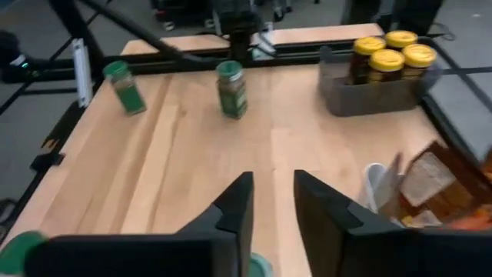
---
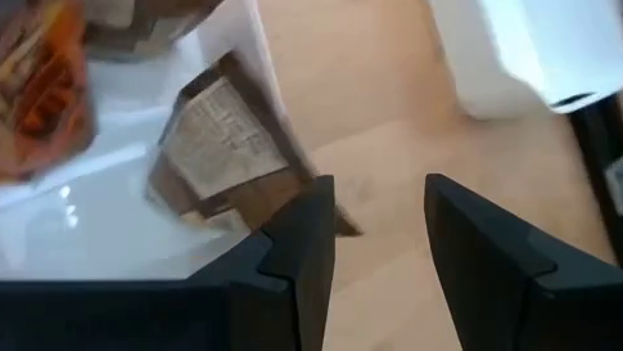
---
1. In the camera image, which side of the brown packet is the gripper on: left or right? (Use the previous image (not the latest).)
left
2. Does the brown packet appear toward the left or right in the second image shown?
left
